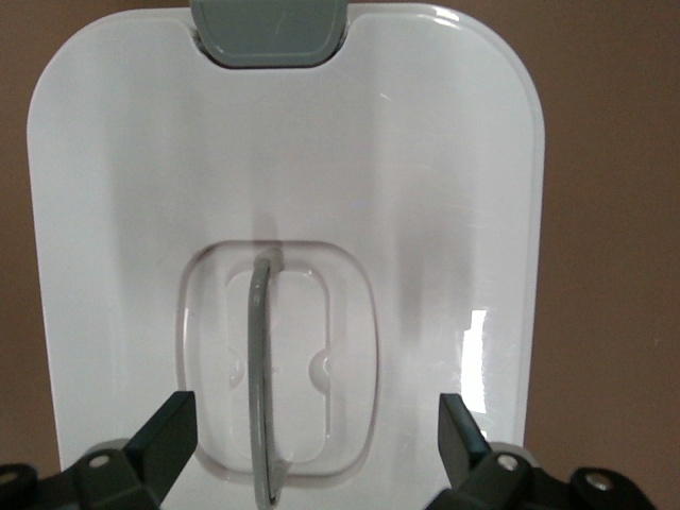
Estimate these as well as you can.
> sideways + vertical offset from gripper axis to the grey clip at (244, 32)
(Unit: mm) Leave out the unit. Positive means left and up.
[30, 154]
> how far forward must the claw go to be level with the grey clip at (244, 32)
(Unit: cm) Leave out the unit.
1.5
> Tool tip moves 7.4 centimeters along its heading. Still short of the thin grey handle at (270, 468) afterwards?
no
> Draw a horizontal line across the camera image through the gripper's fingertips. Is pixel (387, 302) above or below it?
above
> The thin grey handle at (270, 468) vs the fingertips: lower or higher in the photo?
lower
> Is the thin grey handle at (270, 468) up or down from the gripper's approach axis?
down
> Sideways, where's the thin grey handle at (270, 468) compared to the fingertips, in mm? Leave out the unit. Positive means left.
25
